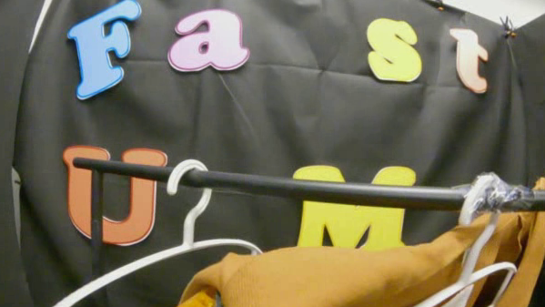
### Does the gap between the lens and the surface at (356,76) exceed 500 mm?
yes

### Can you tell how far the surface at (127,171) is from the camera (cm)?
26.9 cm

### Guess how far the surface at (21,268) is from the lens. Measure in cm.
52.7 cm

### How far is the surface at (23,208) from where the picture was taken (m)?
0.601 m

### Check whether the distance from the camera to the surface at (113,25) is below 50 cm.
no

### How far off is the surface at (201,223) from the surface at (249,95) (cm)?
36.6 cm

